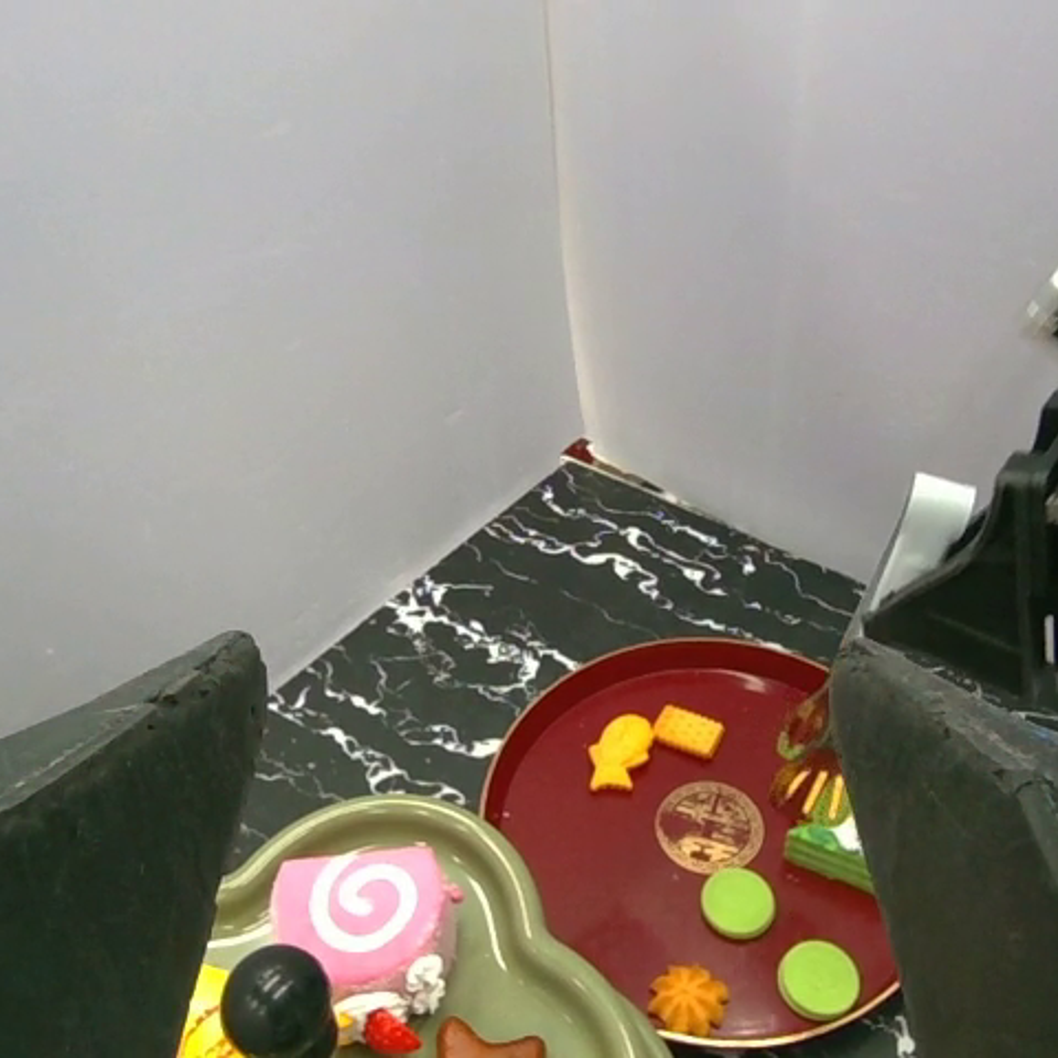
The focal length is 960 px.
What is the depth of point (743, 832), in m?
0.629
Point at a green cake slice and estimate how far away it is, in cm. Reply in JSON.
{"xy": [821, 847], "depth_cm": 58.9}
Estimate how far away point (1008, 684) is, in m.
0.382
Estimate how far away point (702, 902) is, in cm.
58.6
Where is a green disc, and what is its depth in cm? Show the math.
Position in the image: (737, 893)
Edge pixels: (738, 867), (738, 940)
Size in the image = 940 - 867 = 73 px
Physical size ≈ 4.3 cm
Distance from the camera = focal length × physical size / size in the image = 960 × 4.3 / 73 = 56.5 cm
